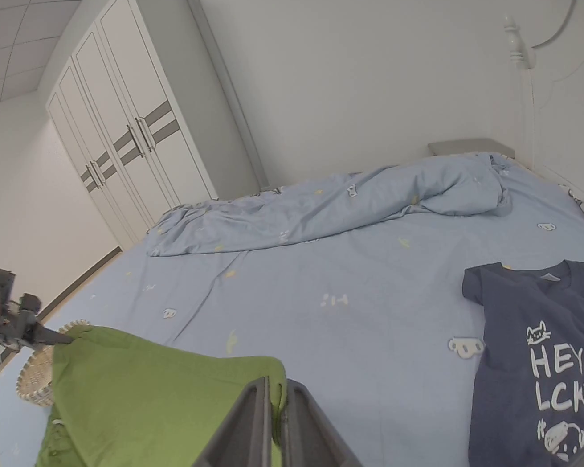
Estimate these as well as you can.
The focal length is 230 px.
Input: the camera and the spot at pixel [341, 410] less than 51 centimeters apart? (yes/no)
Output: Yes.
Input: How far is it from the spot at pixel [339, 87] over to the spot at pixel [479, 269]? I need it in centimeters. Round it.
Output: 133 centimeters.
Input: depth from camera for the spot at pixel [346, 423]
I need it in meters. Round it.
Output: 0.21 meters.
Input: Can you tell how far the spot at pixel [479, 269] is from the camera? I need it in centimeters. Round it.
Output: 33 centimeters.
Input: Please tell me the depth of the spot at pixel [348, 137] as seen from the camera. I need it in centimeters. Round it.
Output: 142 centimeters.
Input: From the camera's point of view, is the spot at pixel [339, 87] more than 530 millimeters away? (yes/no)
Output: Yes.
